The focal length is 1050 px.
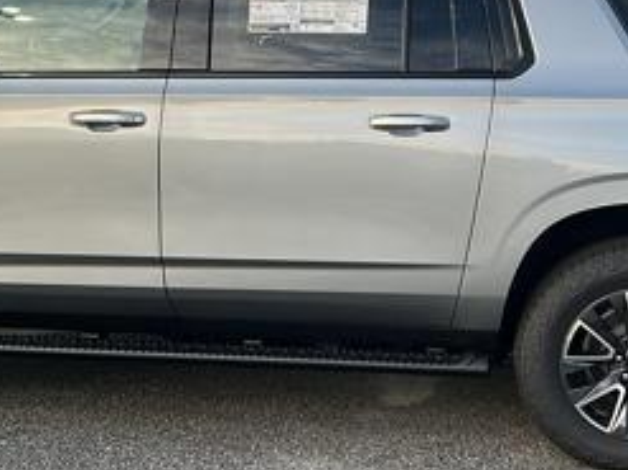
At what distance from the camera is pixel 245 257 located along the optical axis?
12.4ft

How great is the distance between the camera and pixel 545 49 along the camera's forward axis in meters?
3.64

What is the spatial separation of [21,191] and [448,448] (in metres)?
1.85

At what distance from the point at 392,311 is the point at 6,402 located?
1726 mm

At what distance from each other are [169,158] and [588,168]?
1.45 meters

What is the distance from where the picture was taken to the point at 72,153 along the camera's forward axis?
377cm

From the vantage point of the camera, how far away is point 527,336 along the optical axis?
373 cm

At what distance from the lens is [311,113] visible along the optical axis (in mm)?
3649

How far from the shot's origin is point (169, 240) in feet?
12.4

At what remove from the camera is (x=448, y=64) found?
145 inches

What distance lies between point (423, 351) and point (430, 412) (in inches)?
21.5

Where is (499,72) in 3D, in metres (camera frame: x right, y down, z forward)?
(0.64, -0.56, 3.64)

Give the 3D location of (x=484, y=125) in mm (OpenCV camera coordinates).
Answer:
(581, -372, 3590)

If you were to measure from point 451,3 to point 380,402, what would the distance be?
1.70 m

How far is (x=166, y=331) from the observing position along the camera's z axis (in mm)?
3955

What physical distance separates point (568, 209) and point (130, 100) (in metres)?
1.58

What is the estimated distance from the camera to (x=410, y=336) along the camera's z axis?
3.83 meters

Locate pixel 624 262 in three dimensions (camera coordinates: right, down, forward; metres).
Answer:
(1.08, 0.10, 3.64)
